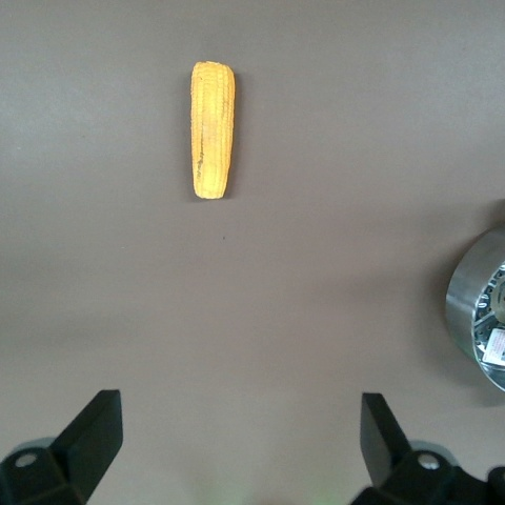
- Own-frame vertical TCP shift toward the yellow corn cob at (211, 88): Up
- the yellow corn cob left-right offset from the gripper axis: Left: 2.1 inches
